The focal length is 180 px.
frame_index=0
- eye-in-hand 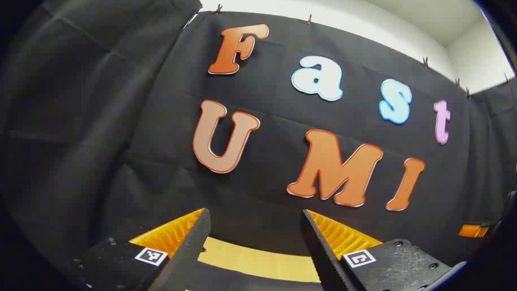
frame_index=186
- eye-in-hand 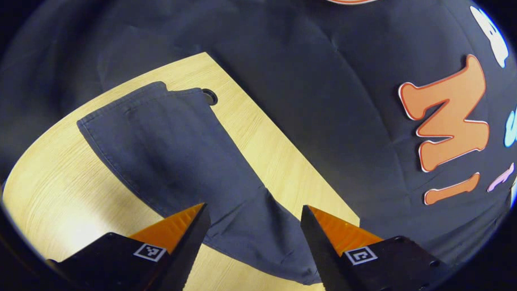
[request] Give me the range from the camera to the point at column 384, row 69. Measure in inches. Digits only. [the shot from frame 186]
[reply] 13.2
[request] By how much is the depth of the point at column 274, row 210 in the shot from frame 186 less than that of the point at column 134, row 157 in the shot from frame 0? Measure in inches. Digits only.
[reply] 13.7
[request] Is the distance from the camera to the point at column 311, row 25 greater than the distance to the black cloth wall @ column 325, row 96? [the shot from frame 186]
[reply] No.
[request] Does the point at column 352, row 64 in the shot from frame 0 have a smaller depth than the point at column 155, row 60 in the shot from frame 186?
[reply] No.
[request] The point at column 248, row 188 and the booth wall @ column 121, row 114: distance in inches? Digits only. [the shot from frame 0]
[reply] 27.7
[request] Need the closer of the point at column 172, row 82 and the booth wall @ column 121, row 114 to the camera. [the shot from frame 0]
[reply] booth wall @ column 121, row 114
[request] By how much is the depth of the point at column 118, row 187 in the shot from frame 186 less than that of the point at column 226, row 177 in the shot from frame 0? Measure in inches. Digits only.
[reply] 22.6
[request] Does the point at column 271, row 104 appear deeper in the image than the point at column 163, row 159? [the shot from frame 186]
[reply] Yes.
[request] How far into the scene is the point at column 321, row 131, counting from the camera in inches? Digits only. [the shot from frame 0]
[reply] 27.6
